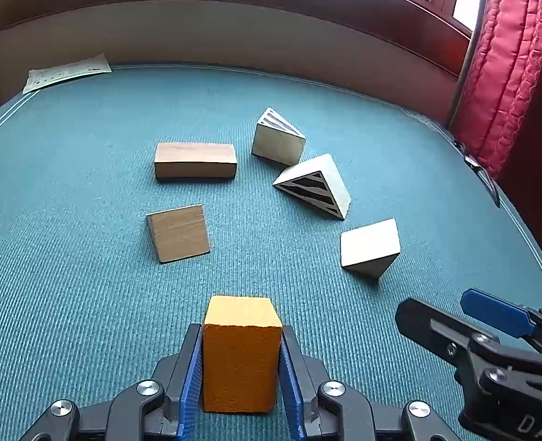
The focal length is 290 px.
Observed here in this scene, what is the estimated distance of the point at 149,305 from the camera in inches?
5.04

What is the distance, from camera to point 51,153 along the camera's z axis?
0.198 meters

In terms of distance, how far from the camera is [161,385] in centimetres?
7.1

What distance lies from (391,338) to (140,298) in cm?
13.8

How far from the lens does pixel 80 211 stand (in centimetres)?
15.9

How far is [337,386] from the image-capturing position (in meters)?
0.075

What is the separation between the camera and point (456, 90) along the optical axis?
1.559 ft

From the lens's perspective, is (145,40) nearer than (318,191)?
No

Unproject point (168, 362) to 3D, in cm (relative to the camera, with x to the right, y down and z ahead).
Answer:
(-3.4, 4.8, 8.5)

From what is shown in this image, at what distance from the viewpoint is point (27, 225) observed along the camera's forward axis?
0.462 feet

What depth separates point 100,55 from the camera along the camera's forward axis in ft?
1.308

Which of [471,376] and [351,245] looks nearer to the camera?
[471,376]

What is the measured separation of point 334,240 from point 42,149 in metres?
0.261

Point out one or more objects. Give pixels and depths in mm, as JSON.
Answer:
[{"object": "orange block", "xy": [241, 355], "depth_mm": 101}]

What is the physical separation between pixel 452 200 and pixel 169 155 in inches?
11.72

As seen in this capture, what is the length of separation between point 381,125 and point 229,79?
0.750 feet

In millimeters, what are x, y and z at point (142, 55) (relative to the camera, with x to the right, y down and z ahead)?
(-219, -309, 428)
